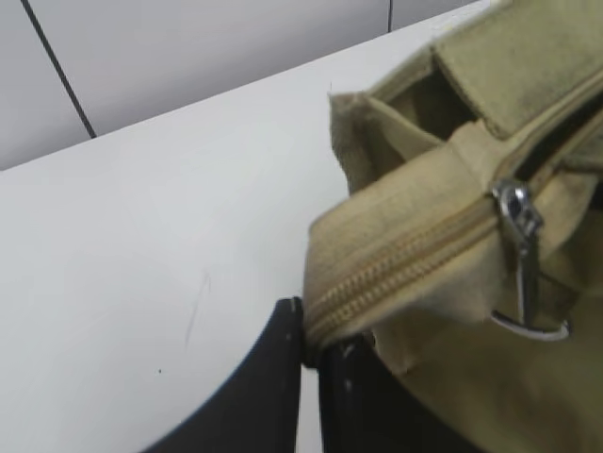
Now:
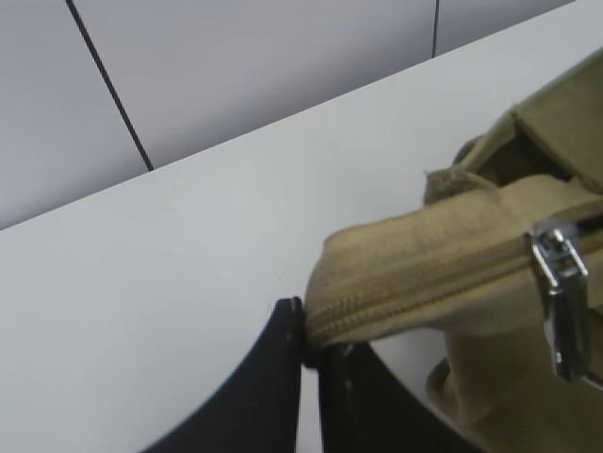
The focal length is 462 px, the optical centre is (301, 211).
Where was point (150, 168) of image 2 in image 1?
[92, 135]
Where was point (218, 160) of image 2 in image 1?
[164, 129]
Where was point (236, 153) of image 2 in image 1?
[184, 122]
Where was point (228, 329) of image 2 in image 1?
[166, 297]
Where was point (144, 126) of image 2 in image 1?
[85, 91]
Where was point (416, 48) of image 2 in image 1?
[371, 24]
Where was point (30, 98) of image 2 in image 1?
out of view
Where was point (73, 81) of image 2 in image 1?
[5, 39]
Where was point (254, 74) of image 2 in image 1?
[204, 41]
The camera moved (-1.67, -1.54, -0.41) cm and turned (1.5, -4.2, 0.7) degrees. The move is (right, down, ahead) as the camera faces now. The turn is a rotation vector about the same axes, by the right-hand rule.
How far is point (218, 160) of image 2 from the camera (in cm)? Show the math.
Same point in image 1: (164, 129)
Lens distortion: small
Corrected for the turn = (164, 129) rotated by (-1.5, 4.2, -0.7) degrees = (200, 144)
Disparity in x = 200 - 218 = -18 px
Pixels from centre = 200 - 301 = -101 px
Depth = (focal length * move right - pixels from centre * move ahead) / disparity = (462 * (-1.67) - (-101) * (-0.41)) / (-18) = (-771.54 - 41.41) / (-18) = -812.95 / (-18) = 45.2 cm
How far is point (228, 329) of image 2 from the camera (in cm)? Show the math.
Same point in image 1: (166, 297)
Lens distortion: small
Corrected for the turn = (166, 297) rotated by (-1.5, 4.2, -0.7) degrees = (203, 309)
Disparity in x = 203 - 228 = -25 px
Pixels from centre = 203 - 301 = -98 px
Depth = (focal length * move right - pixels from centre * move ahead) / disparity = (462 * (-1.67) - (-98) * (-0.41)) / (-25) = (-771.54 - 40.18) / (-25) = -811.72 / (-25) = 32.5 cm
